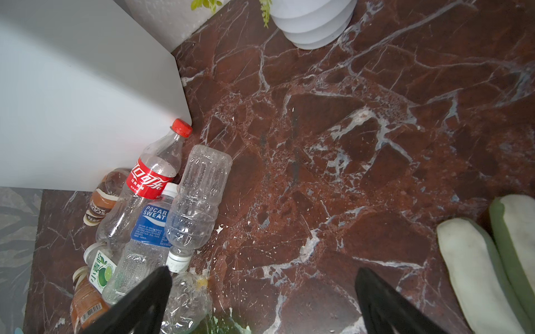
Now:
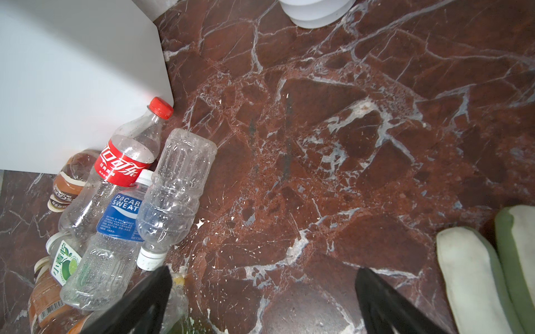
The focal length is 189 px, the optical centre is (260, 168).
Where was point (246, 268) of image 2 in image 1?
[263, 268]
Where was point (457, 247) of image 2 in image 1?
[456, 236]
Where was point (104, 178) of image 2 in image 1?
[135, 192]
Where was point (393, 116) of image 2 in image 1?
[390, 121]
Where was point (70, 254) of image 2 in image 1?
[105, 262]
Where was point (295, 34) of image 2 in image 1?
[297, 55]
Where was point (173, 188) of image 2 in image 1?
[196, 197]
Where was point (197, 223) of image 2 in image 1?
[217, 229]
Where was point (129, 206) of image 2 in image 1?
[158, 215]
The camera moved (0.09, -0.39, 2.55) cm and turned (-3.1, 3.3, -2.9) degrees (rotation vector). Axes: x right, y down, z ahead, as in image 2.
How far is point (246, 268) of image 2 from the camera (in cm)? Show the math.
Match in image 1: (263, 268)
Lens distortion: small, but non-square pixels can throw off triangulation
Depth by eye ≈ 22.1 cm
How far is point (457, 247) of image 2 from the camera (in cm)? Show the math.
Match in image 1: (456, 236)
Lens distortion: small
With the camera's turn undone = (456, 236) rotated by (3.1, -3.3, 2.9) degrees = (428, 230)
Shift in x = 428 - 457 = -29 px
Pixels from centre = 428 - 260 = 168 px
Depth = (focal length * move right - pixels from centre * move ahead) / shift = (189 * 0.09 - 168 * 2.55) / (-29) = (17.01 - 428.4) / (-29) = -411.39 / (-29) = 14.2 cm
